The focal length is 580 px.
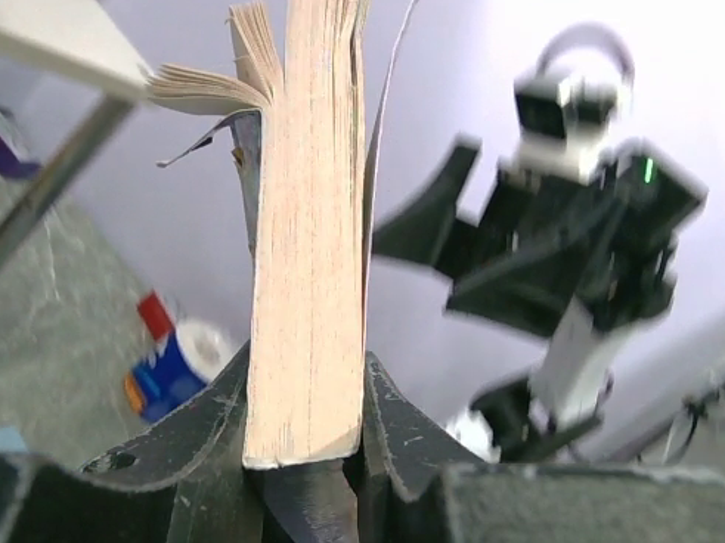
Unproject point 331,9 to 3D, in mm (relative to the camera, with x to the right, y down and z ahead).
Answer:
(-8, -64, 143)

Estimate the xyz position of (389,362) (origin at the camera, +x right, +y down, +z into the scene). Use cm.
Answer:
(4.0, 13.9, 88.4)

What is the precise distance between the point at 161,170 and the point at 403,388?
1.689 feet

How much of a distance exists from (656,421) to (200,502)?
88.6 cm

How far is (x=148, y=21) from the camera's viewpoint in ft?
2.92

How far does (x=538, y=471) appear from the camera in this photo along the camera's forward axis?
0.03 m

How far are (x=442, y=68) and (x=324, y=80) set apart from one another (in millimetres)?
748

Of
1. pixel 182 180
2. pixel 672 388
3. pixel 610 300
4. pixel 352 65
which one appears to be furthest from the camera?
pixel 182 180

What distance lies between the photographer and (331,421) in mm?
102

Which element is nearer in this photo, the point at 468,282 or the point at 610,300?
the point at 468,282

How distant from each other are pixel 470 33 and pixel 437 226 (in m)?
0.51

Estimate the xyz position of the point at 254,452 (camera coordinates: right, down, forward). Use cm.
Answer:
(-1.9, 3.2, 9.9)

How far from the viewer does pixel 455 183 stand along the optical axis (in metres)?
0.42

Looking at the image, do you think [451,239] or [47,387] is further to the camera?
[47,387]

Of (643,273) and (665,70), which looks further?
(665,70)

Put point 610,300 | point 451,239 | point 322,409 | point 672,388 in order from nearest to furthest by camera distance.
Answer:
point 322,409 < point 451,239 < point 610,300 < point 672,388

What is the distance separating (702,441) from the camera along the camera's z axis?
696 mm

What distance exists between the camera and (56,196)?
0.47 m

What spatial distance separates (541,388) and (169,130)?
670 millimetres

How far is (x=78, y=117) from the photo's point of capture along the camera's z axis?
93.9cm

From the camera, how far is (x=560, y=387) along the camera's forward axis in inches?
22.66

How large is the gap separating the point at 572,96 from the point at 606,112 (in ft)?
0.08

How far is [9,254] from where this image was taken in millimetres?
486
